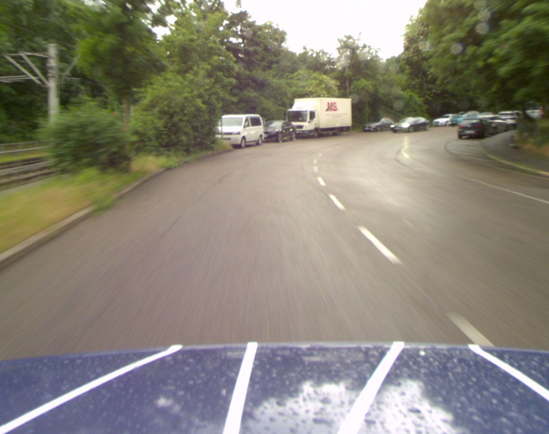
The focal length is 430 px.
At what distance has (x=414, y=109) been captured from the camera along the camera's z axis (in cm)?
5600

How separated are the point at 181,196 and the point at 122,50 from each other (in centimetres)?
531

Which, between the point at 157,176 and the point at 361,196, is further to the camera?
the point at 157,176

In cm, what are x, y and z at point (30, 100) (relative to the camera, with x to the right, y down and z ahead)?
(-1888, -876, 3125)

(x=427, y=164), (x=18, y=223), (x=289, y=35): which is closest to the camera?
(x=18, y=223)

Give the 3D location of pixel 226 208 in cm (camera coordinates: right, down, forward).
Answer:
(-98, -18, 861)

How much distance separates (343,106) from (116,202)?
33.0 metres

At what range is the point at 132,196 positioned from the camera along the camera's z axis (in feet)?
32.2

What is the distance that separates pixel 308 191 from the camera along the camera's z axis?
33.7 ft

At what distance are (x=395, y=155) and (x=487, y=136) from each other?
13.2 metres

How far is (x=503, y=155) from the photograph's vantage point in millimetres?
18247

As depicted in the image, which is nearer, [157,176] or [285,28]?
[157,176]

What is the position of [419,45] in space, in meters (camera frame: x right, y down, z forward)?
(19.60, -23.12, 56.43)

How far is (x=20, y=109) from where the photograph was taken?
102 feet

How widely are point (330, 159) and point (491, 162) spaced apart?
610 centimetres

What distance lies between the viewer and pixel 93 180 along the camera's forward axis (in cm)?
820

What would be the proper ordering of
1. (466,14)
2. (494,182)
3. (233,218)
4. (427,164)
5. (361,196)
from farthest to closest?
(466,14) > (427,164) > (494,182) > (361,196) > (233,218)

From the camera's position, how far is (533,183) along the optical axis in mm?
11575

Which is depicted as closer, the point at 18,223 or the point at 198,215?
the point at 18,223

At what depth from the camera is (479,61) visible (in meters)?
16.3

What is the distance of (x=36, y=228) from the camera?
20.3 ft

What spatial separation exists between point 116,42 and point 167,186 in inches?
169

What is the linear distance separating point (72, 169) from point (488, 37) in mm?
16781
